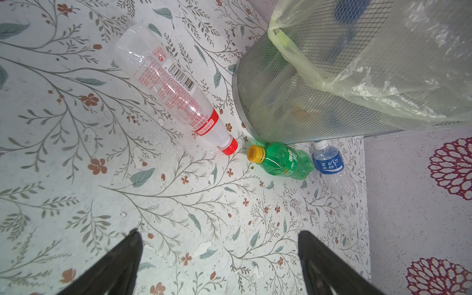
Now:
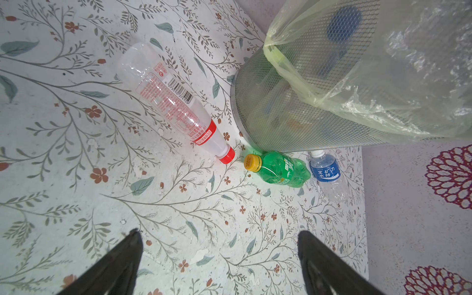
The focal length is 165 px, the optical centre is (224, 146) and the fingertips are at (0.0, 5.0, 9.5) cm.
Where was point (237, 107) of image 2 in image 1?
[240, 97]
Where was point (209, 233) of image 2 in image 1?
[212, 226]
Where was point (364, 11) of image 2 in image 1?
out of view
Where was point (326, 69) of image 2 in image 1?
[333, 55]
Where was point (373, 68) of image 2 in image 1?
[389, 46]
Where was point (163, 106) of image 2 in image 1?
[163, 93]
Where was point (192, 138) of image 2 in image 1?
[193, 128]
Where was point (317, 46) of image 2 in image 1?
[325, 29]
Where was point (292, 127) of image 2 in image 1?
[297, 116]
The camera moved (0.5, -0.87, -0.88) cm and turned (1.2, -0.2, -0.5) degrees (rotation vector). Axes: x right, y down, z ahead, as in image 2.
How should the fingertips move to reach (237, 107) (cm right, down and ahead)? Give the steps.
In image 1: (240, 97)
Lens distortion: small
With the camera's turn undone = (240, 97) rotated by (-1.2, 0.2, 0.5) degrees = (241, 101)
Disparity in y = 101 - 107 = -6 px, too small to triangulate
Depth by eye ~ 32.5 cm
Right of the camera ~ 2.6 cm
Down from the camera ~ -7.1 cm
From the fingertips = (right, down, depth) - fingertips = (2.6, -7.1, 32.5) - (0.0, 5.0, 9.5) = (2.6, -12.1, 23.0) cm
Would the fingertips close on that exact spot? no
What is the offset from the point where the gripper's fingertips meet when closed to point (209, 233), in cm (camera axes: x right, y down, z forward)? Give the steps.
In image 1: (212, 226)
Lens distortion: small
With the camera's turn undone = (212, 226) rotated by (-1.2, 0.2, 0.5) degrees = (212, 230)
Disparity in x = 212 - 209 = 3 px, too small to triangulate
Depth by eye ~ 26.8 cm
Right of the camera ~ -2.5 cm
Down from the camera ~ 13.2 cm
From the fingertips = (right, down, depth) - fingertips = (-2.5, 13.2, 26.8) - (0.0, 5.0, 9.5) = (-2.5, 8.2, 17.3) cm
Would the fingertips close on that exact spot? no
